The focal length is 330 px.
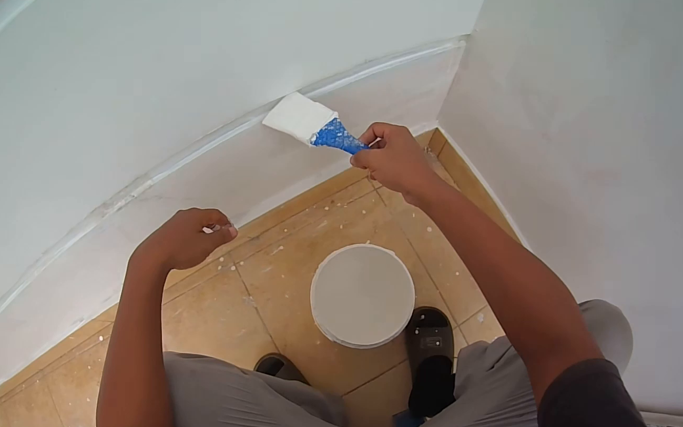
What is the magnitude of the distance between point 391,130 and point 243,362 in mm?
602

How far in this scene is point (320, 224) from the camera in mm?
799

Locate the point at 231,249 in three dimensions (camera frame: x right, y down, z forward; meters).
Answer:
(-0.270, 0.086, 0.760)

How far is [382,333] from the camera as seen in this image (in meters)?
0.65

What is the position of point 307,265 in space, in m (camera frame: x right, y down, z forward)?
(-0.080, 0.121, 0.756)

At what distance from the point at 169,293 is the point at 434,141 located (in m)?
0.80

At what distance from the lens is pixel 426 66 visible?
1.843ft

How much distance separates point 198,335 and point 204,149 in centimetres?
48.1

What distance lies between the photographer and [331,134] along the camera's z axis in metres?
0.43

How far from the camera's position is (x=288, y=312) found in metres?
0.72

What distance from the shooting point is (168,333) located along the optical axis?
2.260 feet

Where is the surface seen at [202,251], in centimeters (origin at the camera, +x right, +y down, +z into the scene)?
(-15.5, 4.0, 33.7)

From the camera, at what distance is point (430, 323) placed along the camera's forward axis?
680 millimetres

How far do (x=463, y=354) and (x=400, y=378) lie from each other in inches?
7.42

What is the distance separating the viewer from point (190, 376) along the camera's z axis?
1.038 ft

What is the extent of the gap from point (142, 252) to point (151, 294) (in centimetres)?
4.9

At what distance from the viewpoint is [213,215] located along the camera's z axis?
39.3 centimetres
